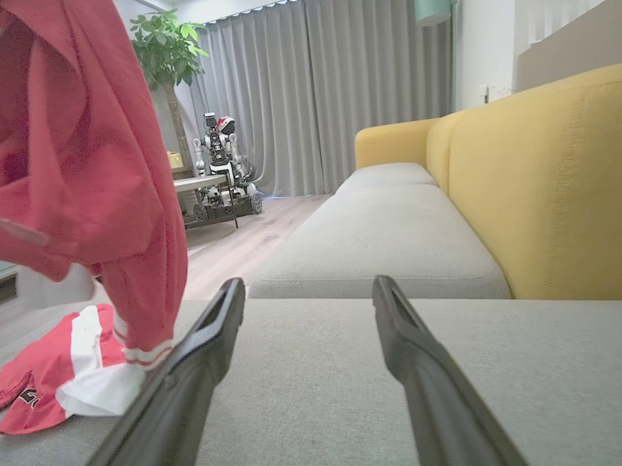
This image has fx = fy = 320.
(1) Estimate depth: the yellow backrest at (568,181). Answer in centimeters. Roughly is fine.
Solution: 48 centimeters
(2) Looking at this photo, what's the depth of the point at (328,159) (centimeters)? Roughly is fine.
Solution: 356 centimeters
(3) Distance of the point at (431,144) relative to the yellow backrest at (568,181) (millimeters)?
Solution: 1793 millimeters
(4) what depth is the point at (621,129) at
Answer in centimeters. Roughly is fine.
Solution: 44 centimeters
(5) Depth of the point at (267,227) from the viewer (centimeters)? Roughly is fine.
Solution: 253 centimeters
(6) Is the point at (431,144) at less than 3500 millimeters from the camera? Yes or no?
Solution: Yes
